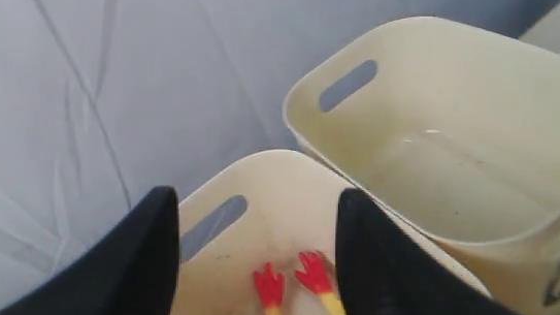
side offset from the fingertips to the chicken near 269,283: 0.5 inches right.
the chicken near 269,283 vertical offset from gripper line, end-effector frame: 10.3 inches down.
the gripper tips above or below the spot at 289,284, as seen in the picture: Above.
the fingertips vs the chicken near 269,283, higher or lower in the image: Higher.
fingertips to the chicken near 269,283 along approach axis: 10.9 inches.
